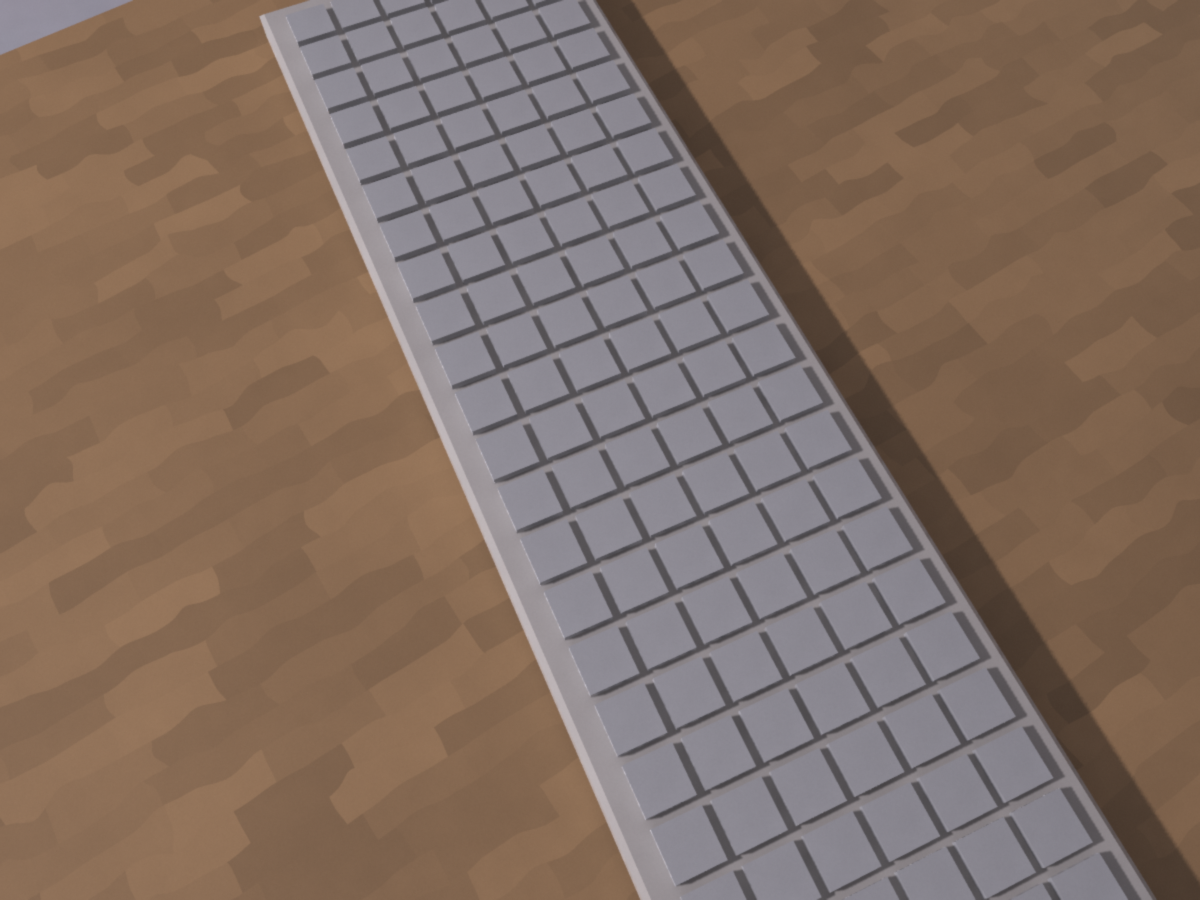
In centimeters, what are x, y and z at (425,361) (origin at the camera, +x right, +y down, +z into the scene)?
(-6.0, -3.0, 36.2)

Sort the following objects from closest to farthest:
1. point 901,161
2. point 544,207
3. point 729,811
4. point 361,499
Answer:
point 729,811 < point 361,499 < point 544,207 < point 901,161

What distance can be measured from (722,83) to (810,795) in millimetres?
284

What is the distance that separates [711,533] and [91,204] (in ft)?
0.89

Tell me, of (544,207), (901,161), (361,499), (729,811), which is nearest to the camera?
(729,811)

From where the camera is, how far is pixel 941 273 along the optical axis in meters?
0.40

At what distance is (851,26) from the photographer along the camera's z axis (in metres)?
0.45

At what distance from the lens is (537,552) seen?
330mm

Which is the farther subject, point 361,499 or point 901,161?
point 901,161

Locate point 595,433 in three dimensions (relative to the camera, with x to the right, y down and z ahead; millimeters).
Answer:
(-2, -5, 351)

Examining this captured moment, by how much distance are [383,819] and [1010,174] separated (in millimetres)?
331

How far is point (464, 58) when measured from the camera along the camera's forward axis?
1.371 ft

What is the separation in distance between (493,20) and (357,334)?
14.7 cm

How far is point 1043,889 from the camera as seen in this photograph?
289mm

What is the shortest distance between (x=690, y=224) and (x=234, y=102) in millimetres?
196

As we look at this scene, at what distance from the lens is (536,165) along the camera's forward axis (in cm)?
39.8

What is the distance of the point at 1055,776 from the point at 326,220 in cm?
31.5

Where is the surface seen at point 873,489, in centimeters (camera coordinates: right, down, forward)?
(8.8, 1.3, 34.0)

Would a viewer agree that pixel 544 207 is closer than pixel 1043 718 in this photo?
No

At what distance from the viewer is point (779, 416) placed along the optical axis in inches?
13.82

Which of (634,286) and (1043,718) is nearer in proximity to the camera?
(1043,718)

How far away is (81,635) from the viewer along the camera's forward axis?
0.34 metres

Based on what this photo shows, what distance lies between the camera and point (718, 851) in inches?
11.54
